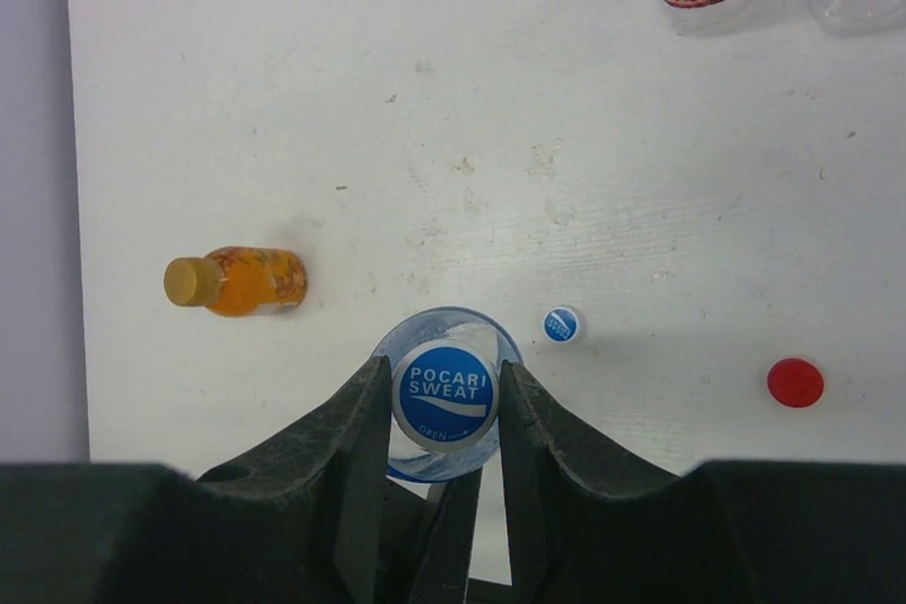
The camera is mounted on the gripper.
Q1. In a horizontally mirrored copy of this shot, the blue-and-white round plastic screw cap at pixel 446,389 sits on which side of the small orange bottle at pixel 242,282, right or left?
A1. left

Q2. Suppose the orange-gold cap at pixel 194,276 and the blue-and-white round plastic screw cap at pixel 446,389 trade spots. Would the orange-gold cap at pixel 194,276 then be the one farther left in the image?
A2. no

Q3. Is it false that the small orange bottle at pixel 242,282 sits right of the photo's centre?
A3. yes

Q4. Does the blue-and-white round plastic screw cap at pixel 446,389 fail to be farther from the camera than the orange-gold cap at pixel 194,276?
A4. yes

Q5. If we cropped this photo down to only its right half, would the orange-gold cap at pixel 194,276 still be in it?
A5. no

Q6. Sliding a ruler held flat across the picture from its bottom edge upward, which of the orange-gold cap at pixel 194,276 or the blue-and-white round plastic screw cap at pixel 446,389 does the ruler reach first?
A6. the blue-and-white round plastic screw cap

